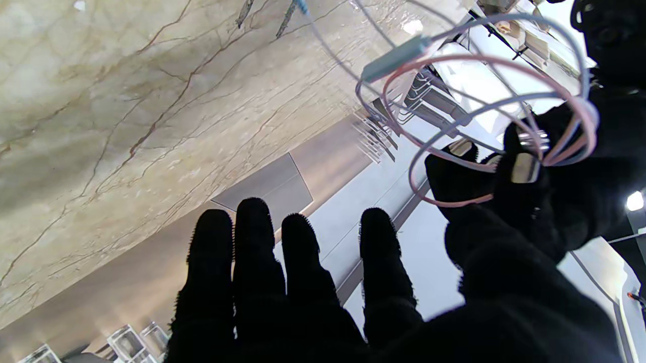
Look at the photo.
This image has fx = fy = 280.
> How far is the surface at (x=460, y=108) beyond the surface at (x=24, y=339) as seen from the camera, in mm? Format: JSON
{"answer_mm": 850}
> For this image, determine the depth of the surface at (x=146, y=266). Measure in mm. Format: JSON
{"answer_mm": 418}
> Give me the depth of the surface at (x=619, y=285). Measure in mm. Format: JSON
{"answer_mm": 1034}
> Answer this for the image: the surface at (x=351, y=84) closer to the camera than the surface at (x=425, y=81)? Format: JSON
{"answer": true}
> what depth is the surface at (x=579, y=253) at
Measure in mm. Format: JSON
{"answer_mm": 1017}
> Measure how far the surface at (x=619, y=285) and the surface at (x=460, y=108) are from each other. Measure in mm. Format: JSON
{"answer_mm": 917}
